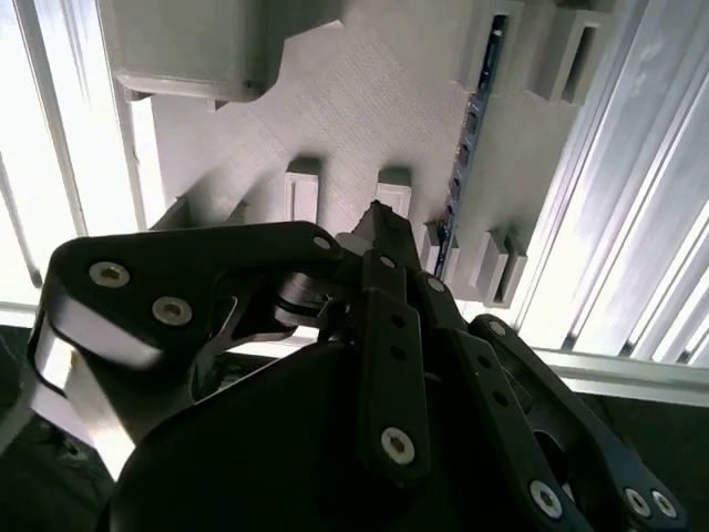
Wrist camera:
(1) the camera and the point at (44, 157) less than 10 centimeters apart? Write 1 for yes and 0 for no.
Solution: 0
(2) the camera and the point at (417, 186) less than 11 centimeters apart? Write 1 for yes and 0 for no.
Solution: 0
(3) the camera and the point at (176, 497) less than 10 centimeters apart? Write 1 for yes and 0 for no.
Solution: 1
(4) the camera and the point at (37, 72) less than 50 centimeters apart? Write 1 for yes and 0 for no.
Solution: 1
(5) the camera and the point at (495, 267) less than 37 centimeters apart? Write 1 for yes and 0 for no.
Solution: 1
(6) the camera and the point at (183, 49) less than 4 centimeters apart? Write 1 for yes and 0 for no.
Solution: 0
